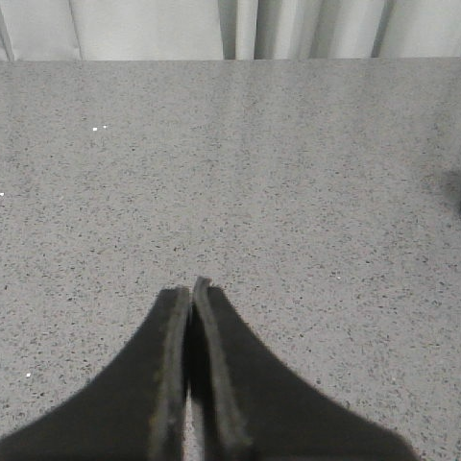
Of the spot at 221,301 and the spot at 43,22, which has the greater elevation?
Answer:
The spot at 221,301
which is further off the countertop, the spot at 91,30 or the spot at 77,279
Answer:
The spot at 91,30
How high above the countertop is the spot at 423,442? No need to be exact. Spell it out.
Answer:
Zero inches
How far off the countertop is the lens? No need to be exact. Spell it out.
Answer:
Ten inches
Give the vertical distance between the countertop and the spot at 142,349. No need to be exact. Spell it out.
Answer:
Eight inches
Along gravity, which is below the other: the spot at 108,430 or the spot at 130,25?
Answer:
The spot at 130,25
